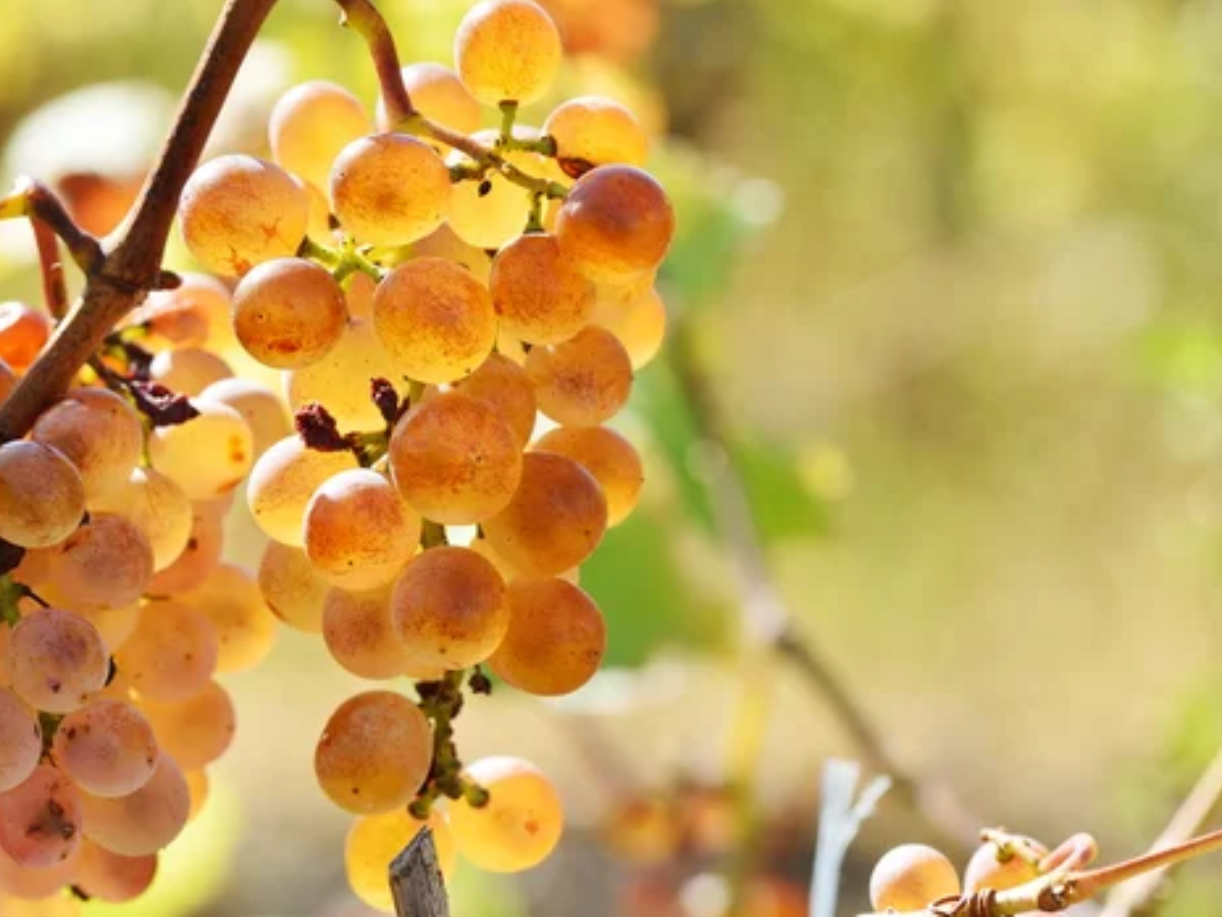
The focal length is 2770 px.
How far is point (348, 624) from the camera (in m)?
0.319
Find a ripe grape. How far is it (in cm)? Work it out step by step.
Location: (455, 458)
Edge pixels: (403, 419), (508, 500)
Size in the image = sqrt((508 - 403)**2 + (500 - 419)**2) = 133 px
Real size ~ 1.4 cm
Distance = focal length * real size / size in the image = 2770 * 1.4 / 133 = 29.2 cm
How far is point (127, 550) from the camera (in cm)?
31.3
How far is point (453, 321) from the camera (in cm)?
30.4
